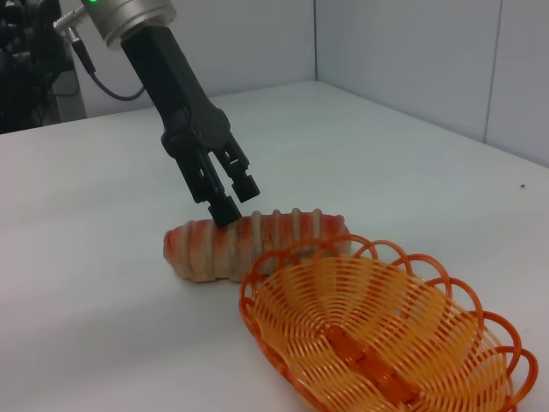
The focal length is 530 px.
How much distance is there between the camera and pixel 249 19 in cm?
90.3

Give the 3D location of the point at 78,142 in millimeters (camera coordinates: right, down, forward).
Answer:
(-274, -89, 752)

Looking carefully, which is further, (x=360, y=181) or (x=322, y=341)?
(x=360, y=181)

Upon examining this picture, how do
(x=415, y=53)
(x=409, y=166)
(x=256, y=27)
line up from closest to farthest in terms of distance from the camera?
(x=409, y=166), (x=415, y=53), (x=256, y=27)

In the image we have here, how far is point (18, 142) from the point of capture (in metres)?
0.771

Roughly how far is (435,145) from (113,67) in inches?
20.44

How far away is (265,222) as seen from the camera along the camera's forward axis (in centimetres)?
41.5

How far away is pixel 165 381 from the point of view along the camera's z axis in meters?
0.322

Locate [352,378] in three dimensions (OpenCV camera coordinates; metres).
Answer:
(0.045, 0.100, 0.309)

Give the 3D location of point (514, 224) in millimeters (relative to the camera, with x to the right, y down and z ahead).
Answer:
(207, 16, 461)

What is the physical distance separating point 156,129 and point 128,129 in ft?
0.146

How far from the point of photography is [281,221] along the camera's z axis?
0.412 metres

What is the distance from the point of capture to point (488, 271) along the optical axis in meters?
0.400

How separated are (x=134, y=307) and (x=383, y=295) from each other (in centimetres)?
18.0

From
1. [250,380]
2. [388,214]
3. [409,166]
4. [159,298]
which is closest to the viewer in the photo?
[250,380]

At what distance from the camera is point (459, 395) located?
28.6 cm

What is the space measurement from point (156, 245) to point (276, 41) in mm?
577

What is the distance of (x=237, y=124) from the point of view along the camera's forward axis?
2.546ft

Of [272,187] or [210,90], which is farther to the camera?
[210,90]

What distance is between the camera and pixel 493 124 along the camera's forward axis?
62.5cm

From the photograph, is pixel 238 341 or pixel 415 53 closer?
pixel 238 341

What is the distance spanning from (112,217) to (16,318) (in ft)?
0.516

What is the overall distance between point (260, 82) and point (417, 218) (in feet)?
1.801
